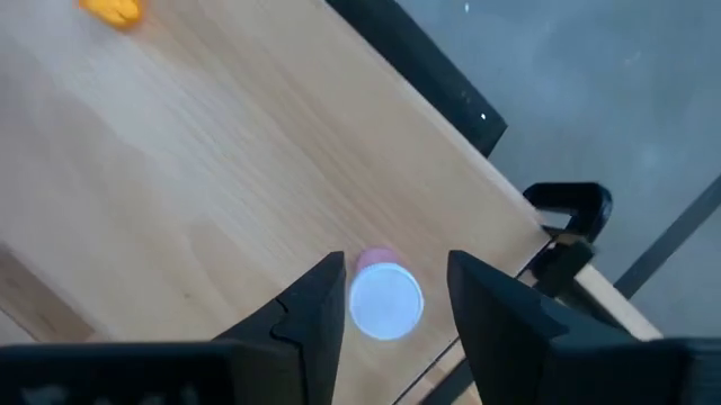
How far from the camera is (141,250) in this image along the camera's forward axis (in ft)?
0.606

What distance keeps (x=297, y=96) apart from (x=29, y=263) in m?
0.162

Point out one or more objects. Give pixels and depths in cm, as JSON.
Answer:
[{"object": "pink bottle", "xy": [384, 298], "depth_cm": 12.9}]

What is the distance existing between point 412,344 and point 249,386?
0.545ft

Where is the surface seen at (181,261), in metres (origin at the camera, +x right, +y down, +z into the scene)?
(-0.095, 0.030, 0.185)

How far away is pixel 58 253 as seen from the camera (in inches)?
7.25

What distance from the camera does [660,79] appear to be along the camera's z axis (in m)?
1.193

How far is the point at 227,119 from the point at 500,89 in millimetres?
1149

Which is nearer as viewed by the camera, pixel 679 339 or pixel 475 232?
pixel 679 339

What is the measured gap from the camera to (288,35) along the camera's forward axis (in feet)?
0.605

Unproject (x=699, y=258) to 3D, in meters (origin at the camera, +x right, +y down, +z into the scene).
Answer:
(1.105, 0.183, 1.201)

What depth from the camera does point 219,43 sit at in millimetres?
183

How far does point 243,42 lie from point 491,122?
1.888 feet

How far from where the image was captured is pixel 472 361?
0.088 meters

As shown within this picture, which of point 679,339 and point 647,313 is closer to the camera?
point 679,339

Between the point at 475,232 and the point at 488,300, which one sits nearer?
the point at 488,300

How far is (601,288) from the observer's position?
33.5 centimetres

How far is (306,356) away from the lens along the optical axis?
61 millimetres
